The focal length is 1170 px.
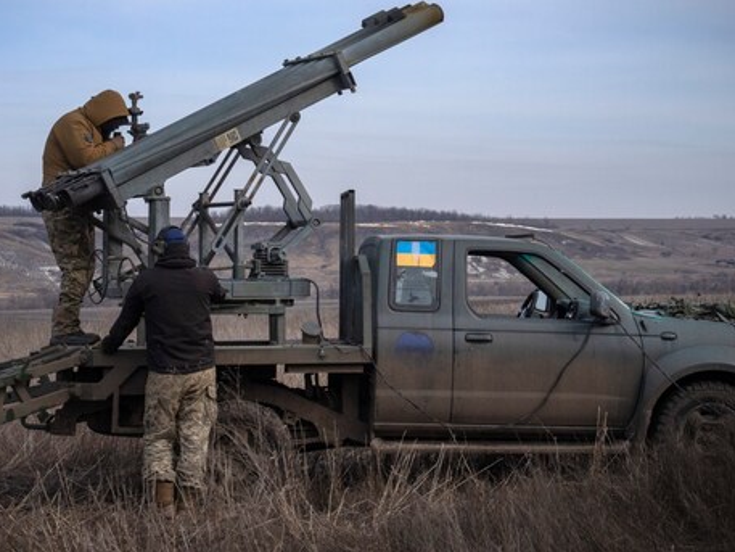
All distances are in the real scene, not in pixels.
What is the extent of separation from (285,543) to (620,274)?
44.0m

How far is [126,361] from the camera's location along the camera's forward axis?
26.1 feet

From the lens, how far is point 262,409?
8191 millimetres

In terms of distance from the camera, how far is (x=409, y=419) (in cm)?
822

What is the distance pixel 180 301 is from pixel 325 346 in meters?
1.07

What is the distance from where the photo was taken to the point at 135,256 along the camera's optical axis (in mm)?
8801

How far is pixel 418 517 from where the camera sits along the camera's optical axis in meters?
6.57

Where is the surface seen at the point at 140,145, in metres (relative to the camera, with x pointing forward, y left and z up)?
(8.36, 1.62, 0.93)

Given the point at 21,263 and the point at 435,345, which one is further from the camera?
the point at 21,263

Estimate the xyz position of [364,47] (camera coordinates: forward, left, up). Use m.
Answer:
(9.21, 0.03, 1.79)

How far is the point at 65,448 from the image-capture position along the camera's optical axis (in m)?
9.76

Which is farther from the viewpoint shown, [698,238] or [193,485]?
[698,238]

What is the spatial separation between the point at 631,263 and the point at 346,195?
4788 cm

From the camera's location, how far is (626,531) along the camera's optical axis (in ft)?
20.9

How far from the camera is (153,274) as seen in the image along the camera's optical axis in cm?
766

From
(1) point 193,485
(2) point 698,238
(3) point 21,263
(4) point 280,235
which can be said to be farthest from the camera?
(2) point 698,238

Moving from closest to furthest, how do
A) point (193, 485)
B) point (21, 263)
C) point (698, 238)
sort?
1. point (193, 485)
2. point (21, 263)
3. point (698, 238)

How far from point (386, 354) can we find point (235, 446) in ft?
4.01

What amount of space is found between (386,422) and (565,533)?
2.20m

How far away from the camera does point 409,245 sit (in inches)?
332

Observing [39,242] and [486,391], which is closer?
[486,391]

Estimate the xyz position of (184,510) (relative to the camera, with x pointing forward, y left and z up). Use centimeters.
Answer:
(740, 116, -148)

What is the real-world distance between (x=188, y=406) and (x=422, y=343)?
1680 millimetres
